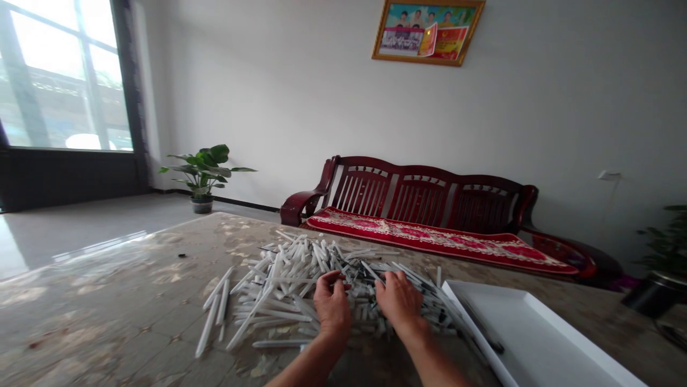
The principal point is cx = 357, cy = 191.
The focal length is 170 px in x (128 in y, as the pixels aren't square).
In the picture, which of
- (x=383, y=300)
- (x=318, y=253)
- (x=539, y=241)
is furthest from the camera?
(x=539, y=241)

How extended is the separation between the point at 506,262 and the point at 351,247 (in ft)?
3.140

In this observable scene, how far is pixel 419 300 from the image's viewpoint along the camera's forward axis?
33.7 cm

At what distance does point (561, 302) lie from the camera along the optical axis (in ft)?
1.738

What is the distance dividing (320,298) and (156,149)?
273.8 cm

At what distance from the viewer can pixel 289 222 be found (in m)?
0.985

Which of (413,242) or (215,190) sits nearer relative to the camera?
(413,242)

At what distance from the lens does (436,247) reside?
0.976m

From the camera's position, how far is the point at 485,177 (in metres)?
1.457

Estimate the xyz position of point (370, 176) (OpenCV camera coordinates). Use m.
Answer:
(0.119, -0.176, 1.492)

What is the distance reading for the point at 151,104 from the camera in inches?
63.56

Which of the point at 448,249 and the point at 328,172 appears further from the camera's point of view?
the point at 328,172

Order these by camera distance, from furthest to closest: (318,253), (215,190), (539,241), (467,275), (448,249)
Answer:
(215,190), (539,241), (448,249), (467,275), (318,253)

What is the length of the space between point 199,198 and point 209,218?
1253 mm

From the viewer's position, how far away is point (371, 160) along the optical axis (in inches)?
58.88

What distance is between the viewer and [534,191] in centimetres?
134.6

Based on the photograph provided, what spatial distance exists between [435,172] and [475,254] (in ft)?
2.824

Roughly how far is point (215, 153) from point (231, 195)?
1.752ft

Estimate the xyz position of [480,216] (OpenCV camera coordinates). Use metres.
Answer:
(1.062, 0.285, 1.454)

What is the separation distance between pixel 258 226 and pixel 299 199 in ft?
1.222

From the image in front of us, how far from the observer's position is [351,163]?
149.4 centimetres

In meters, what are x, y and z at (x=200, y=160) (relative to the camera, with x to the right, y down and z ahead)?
(-1.321, -0.342, 1.429)

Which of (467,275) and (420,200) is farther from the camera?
(420,200)
